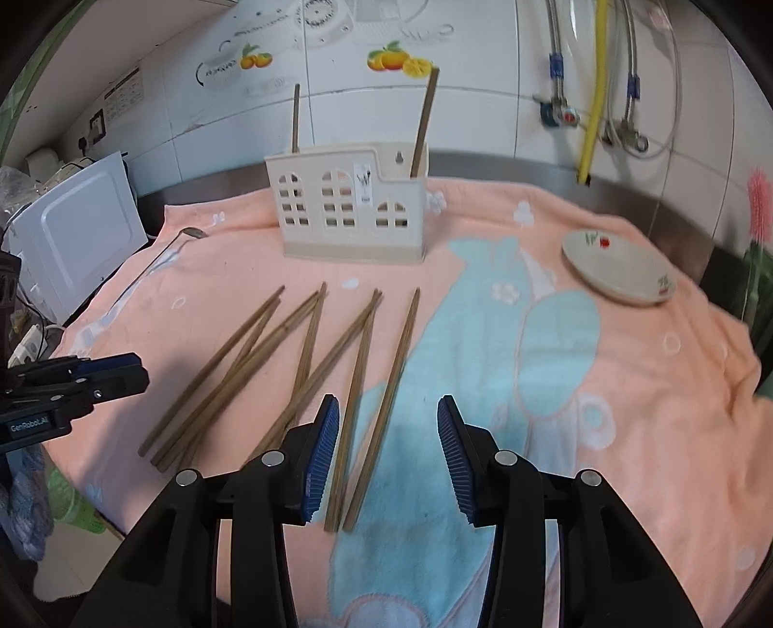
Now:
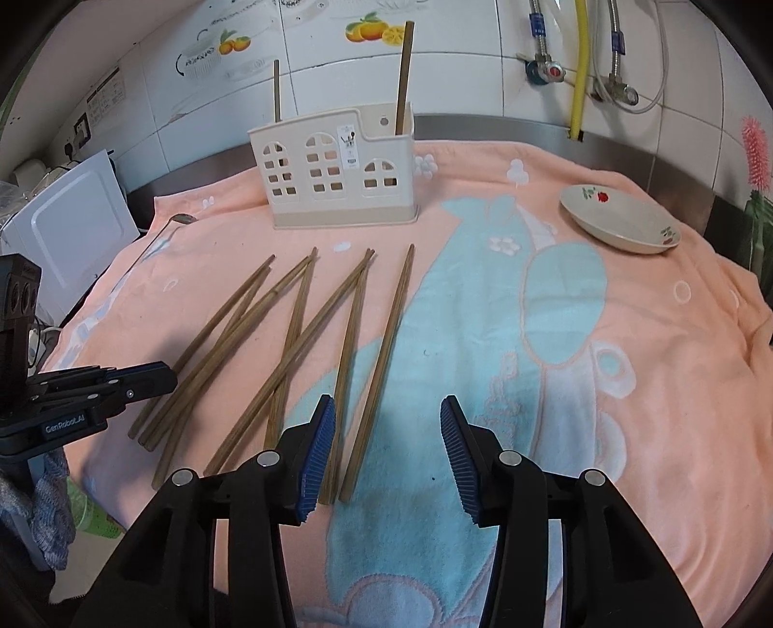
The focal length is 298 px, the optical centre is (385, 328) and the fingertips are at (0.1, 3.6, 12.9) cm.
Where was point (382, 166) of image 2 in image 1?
[395, 207]
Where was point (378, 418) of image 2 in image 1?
[379, 458]
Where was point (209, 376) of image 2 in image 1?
[220, 406]
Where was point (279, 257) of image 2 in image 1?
[288, 289]
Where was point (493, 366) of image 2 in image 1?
[486, 416]
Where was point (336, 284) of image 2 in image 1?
[344, 325]
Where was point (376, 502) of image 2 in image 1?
[375, 532]
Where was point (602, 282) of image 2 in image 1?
[595, 334]
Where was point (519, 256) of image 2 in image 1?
[518, 305]
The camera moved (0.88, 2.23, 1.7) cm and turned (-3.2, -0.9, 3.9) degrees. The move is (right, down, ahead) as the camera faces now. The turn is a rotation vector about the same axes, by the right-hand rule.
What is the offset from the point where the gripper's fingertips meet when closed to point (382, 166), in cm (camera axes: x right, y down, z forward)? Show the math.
In image 1: (395, 207)
Lens distortion: too large to triangulate
Depth: about 28.6 cm
Right of the camera: about -0.3 cm
Down from the camera: about -17.4 cm
From the fingertips = (right, down, depth) - fingertips = (-0.3, -17.4, 28.6) - (0.1, 3.6, 12.9) = (-0.4, -21.0, 15.7) cm
Between the fingers? no
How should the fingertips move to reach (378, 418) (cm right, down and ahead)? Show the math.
In image 1: (379, 458)
Lens distortion: too large to triangulate
Depth: about 16.8 cm
Right of the camera = (x - centre x) * depth / focal length = (378 - 385) * 16.8 / 298 = -0.4 cm
Down from the camera = (y - centre y) * depth / focal length = (418 - 328) * 16.8 / 298 = 5.1 cm
From the fingertips = (right, down, depth) - fingertips = (-0.4, 5.1, 16.8) - (0.1, 3.6, 12.9) = (-0.5, 1.5, 3.9) cm
Between the fingers? no
